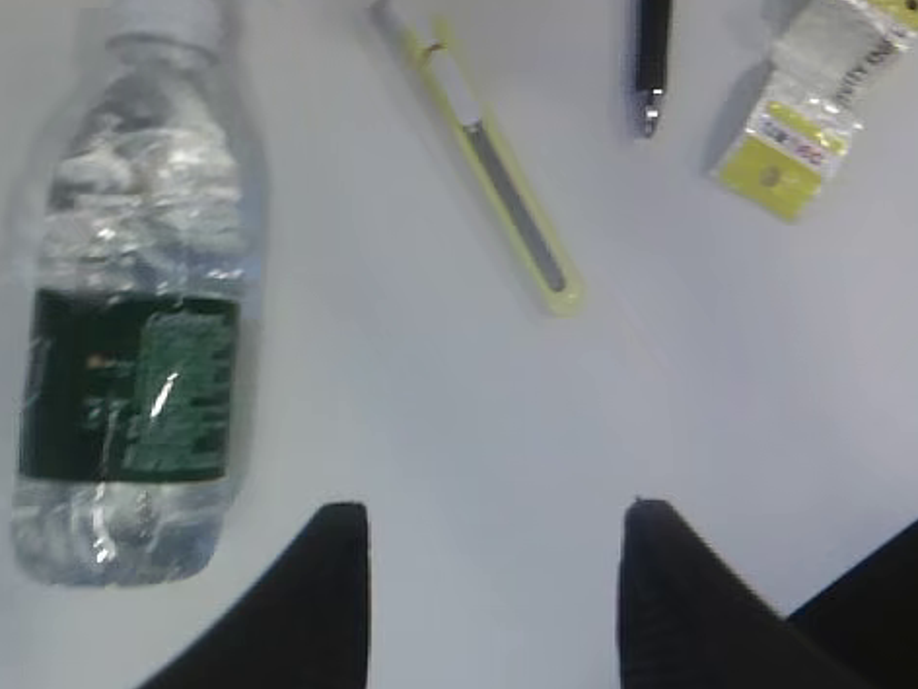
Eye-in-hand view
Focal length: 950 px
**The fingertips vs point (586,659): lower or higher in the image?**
higher

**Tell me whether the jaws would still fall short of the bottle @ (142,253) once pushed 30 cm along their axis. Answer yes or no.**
no

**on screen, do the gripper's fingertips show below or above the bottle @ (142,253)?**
below

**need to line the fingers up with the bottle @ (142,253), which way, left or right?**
left

